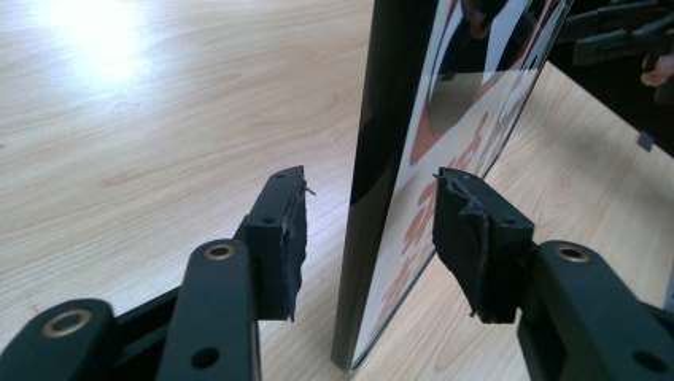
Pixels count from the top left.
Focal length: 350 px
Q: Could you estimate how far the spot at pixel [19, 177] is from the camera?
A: 20.7 centimetres
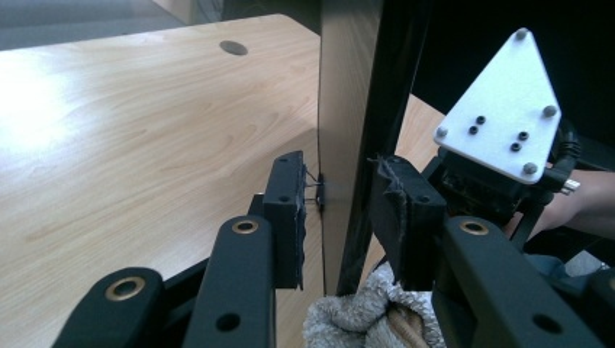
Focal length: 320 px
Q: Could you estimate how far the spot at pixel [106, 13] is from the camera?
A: 165.7 centimetres
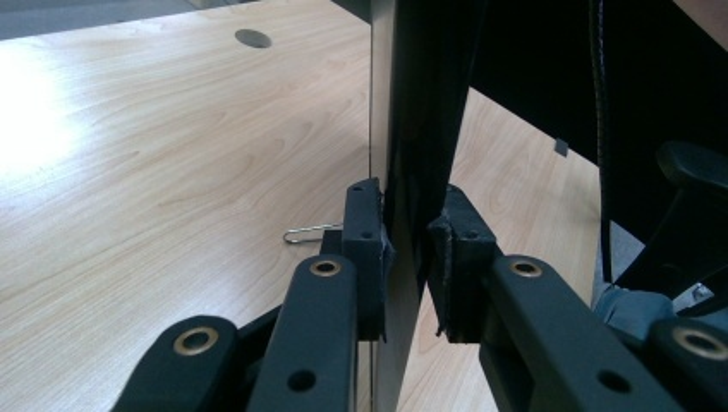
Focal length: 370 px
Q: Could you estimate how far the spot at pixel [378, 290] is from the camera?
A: 8.1 centimetres
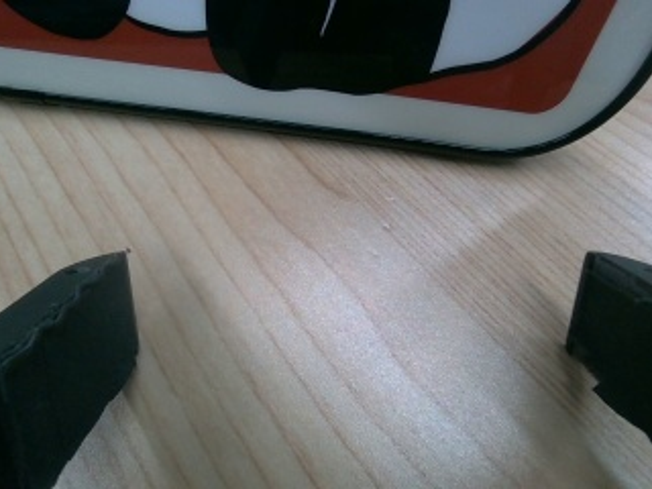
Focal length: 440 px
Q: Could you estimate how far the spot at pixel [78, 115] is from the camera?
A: 12.3 centimetres
